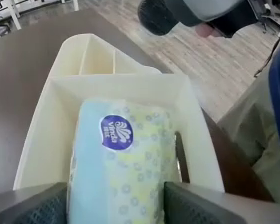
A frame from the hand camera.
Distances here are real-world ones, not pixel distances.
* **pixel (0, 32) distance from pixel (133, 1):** 2.3m
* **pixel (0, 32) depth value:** 1.6m
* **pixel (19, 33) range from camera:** 0.4m
